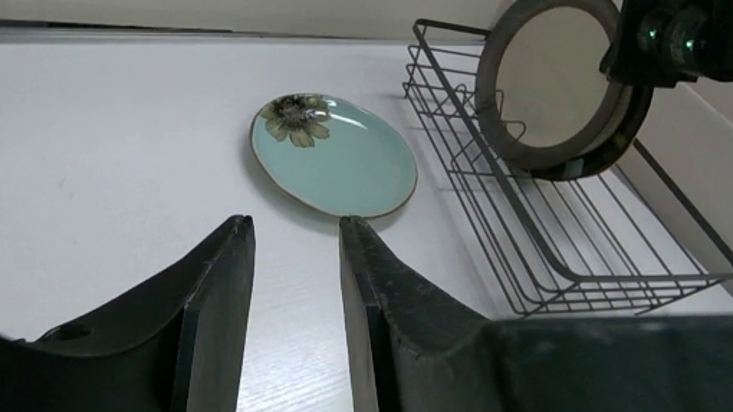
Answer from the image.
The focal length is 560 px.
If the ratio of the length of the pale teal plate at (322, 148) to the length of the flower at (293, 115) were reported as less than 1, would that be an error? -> Yes.
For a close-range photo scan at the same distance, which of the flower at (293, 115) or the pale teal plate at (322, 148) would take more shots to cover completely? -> The pale teal plate.
